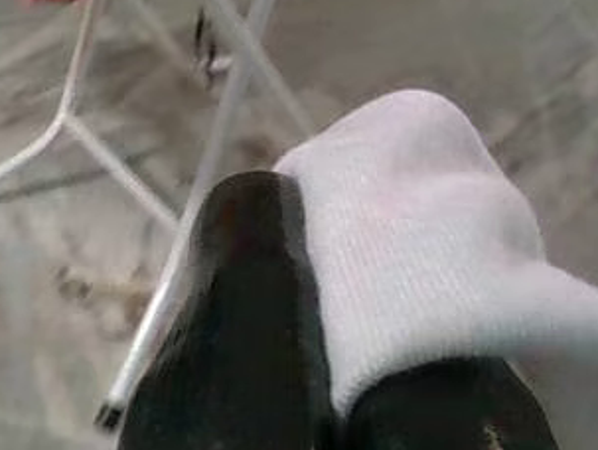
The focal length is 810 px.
The spot at x=291, y=302 or the spot at x=595, y=196: which one is nearer the camera?
The spot at x=291, y=302, I think.
What is the Euclidean distance between the spot at x=595, y=196 and the spot at x=304, y=237? No need to be exact.
Straight line: 1.25 metres.
Depth check: is the spot at x=6, y=340 in front of the spot at x=216, y=6 from the camera's point of view? True or false?
false
How much distance separates the camera from the spot at x=304, y=237? No need to be exact.
Looks like 0.08 metres.
Camera-to-spot at x=340, y=225 range? No need to be exact.
Estimated at 0.08 metres.
Checking: how far is the spot at x=595, y=180 from my camera right now? No need to be exact.
It's about 1.27 metres away.
What's the straight distance from the spot at x=216, y=6 over to the spot at x=595, y=180? No need to be exact.
0.74 metres
